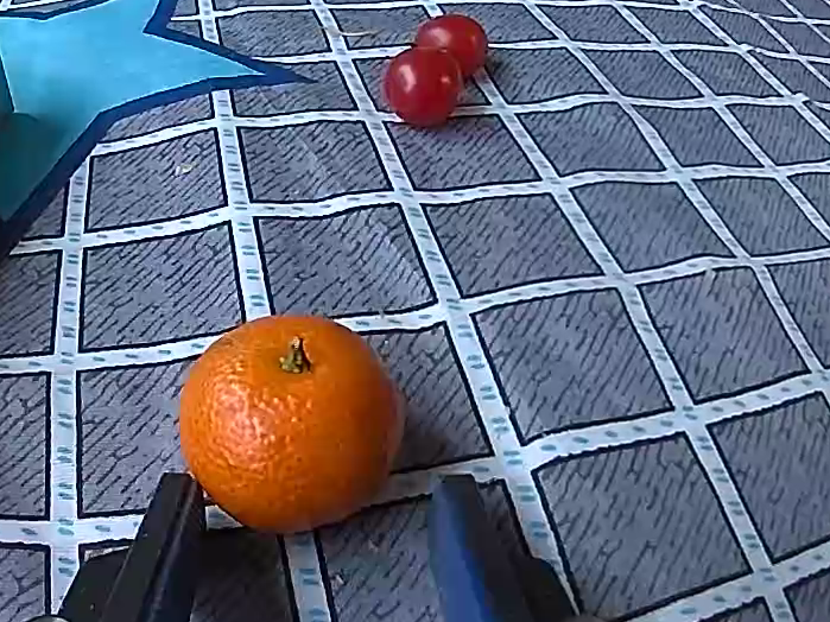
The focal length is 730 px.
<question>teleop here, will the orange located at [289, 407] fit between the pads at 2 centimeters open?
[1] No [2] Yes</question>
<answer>1</answer>
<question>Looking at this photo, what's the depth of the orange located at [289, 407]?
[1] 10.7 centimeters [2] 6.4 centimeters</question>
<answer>1</answer>
